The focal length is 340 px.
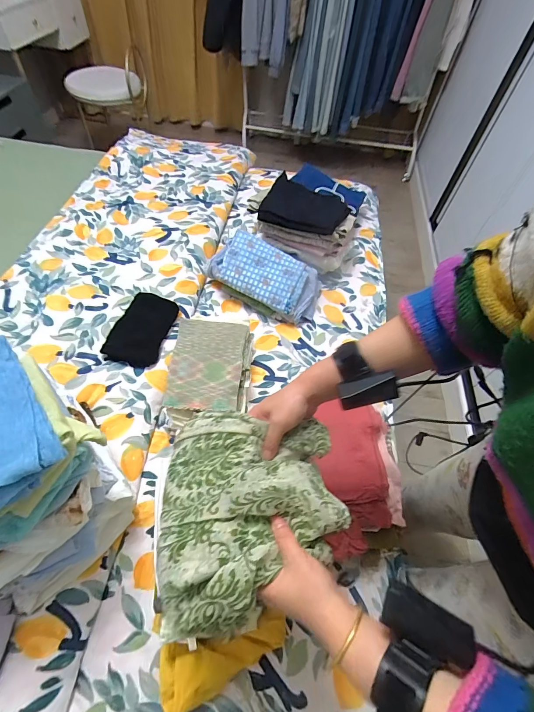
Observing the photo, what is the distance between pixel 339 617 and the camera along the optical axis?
0.307 metres

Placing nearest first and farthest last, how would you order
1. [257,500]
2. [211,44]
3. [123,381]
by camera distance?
[257,500]
[123,381]
[211,44]

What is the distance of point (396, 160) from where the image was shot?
7.101 ft

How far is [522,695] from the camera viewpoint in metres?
0.240

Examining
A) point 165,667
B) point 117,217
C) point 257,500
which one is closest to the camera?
point 257,500

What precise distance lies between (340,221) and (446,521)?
78.6 cm

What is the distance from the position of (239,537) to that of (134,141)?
143.7cm

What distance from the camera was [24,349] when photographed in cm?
73.3

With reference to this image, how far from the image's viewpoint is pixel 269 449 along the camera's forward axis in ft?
1.415

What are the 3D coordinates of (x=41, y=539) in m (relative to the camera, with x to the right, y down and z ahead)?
(-0.291, 0.238, 0.436)

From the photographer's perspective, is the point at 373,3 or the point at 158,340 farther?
the point at 373,3

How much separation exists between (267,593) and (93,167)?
4.465ft

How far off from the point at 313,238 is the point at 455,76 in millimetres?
2047

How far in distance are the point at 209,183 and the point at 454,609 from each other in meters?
1.254

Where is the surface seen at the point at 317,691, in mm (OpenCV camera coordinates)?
(76, 502, 504)

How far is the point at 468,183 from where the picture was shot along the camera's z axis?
1683mm

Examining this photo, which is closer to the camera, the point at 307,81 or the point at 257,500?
the point at 257,500

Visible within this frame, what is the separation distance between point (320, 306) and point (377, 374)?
574mm

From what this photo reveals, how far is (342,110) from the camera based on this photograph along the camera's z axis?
2.200 m

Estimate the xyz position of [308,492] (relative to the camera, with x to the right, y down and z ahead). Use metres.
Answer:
(0.047, 0.153, 0.376)

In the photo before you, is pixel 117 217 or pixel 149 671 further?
pixel 117 217

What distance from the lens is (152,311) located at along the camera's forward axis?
81.0 cm

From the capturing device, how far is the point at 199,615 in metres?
0.311
